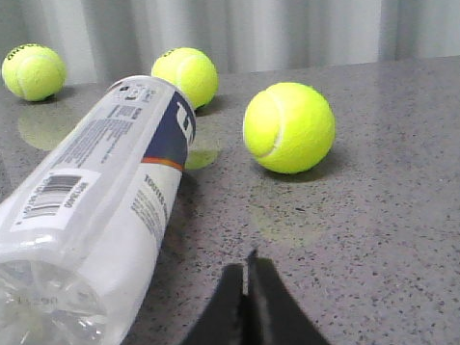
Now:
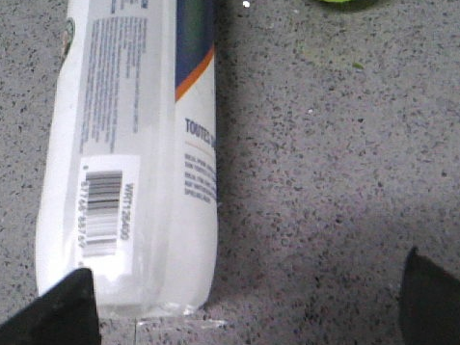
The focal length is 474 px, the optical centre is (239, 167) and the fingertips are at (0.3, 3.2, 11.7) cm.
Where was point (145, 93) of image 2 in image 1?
[118, 149]
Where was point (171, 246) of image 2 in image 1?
[107, 231]
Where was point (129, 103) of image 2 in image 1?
[103, 150]
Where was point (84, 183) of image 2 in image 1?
[46, 179]
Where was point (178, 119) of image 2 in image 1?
[140, 170]
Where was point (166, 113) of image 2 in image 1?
[131, 163]
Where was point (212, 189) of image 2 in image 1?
[156, 232]
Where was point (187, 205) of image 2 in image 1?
[131, 216]
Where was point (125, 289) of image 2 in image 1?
[53, 240]
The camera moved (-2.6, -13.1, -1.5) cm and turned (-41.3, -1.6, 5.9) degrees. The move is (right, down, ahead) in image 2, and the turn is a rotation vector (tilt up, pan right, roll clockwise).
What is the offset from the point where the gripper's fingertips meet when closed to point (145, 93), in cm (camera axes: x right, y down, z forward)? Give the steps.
In image 1: (118, 149)
Lens distortion: small
Corrected for the turn = (118, 149) rotated by (41.3, 1.6, -5.9) degrees = (68, -259)
Shift in y = -259 - 93 = -352 px
Pixels from centre = -259 - 167 = -426 px
Depth = (focal length * move down - pixels from centre * move ahead) / shift = (474 * (-13.1) - (-426) * (-1.5)) / (-352) = (-6209.4 - 639) / (-352) = -6848.4 / (-352) = 19.5 cm
Right of the camera = (x - centre x) * depth / focal length = (145 - 239) * 19.5 / 474 = -3.9 cm
Down from the camera = (y - centre y) * depth / focal length = (93 - 167) * 19.5 / 474 = -3.0 cm
From the fingertips = (right, down, depth) - fingertips = (-3.9, -3.0, 19.5) - (0.3, 3.2, 11.7) = (-4.2, -6.2, 7.8) cm
Would the fingertips close on that exact spot? no
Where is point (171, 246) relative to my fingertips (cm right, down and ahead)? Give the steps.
In image 1: (107, 231)
Lens distortion: small
Corrected for the turn = (107, 231) rotated by (41.3, 1.6, -5.9) degrees = (88, -129)
Shift in y = -129 - 246 = -375 px
Pixels from centre = -129 - 167 = -296 px
Depth = (focal length * move down - pixels from centre * move ahead) / shift = (474 * (-13.1) - (-296) * (-1.5)) / (-375) = (-6209.4 - 444) / (-375) = -6653.4 / (-375) = 17.7 cm
Right of the camera = (x - centre x) * depth / focal length = (171 - 239) * 17.7 / 474 = -2.5 cm
Down from the camera = (y - centre y) * depth / focal length = (246 - 167) * 17.7 / 474 = 2.9 cm
From the fingertips = (right, down, depth) - fingertips = (-2.5, 2.9, 17.7) - (0.3, 3.2, 11.7) = (-2.8, -0.3, 6.0) cm
Would the fingertips close on that exact spot? no
